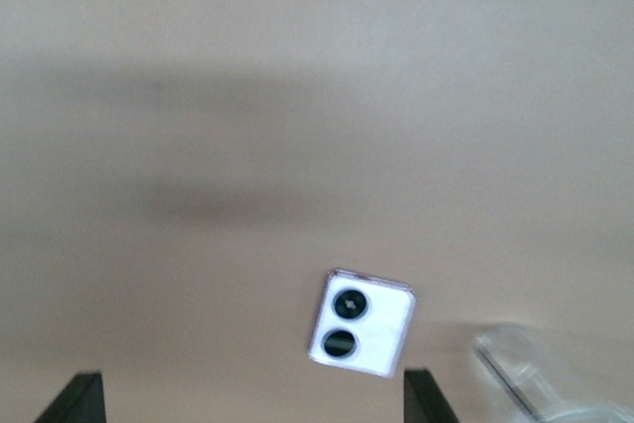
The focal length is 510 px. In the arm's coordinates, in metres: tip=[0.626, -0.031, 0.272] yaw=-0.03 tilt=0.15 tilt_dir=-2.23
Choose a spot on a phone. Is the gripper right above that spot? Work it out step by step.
Phone: at (361, 323)
Going straight down, the gripper lands at: (299, 188)
Error right in the picture ≈ 0.054 m
Error up in the picture ≈ -0.120 m
Picture right, in the arm's axes = (cos(yaw), sin(yaw)) = (cos(-0.03), sin(-0.03)) = (1.000, -0.030)
Picture up, in the arm's axes = (-sin(yaw), cos(yaw)) = (0.030, 1.000)
Move = error right × picture right + error up × picture up = 0.054 × (1.000, -0.030) + (-0.120) × (0.030, 1.000) = (0.050, -0.122) m
Goal = tip + move = (0.626, -0.031) + (0.050, -0.122) = (0.676, -0.153) m
Distance to move = √(0.050² + (-0.122)²) = 0.132 m
Lined up (within 0.02 m)? 0.132 ≥ 0.02, so no
